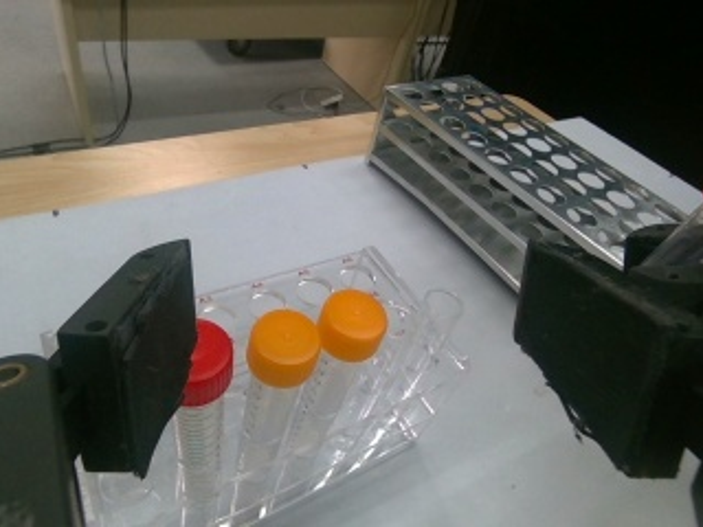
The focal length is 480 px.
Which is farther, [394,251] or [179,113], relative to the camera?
[179,113]

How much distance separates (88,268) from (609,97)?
3.940 ft

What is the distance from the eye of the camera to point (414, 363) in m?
0.202

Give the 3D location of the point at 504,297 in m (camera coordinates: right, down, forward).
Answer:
(0.107, 0.024, 0.350)

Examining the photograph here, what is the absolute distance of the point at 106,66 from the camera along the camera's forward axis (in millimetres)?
1837

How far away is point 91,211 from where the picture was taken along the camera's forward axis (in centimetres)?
31.9

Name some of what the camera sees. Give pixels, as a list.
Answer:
- clear plastic rack (370, 275)

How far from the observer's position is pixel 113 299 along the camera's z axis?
0.231 ft

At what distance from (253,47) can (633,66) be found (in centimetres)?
179.2

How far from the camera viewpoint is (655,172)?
1.786ft

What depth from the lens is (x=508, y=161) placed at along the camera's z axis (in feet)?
1.137

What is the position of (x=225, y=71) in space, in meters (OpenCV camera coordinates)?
(-0.567, -0.859, 2.082)

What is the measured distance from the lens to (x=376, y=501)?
228mm

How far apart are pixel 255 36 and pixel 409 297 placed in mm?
1562

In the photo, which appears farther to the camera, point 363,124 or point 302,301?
point 363,124

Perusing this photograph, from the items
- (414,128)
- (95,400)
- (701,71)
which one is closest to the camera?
(95,400)

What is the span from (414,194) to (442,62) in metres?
1.267

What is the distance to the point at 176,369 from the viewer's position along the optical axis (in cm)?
8.4
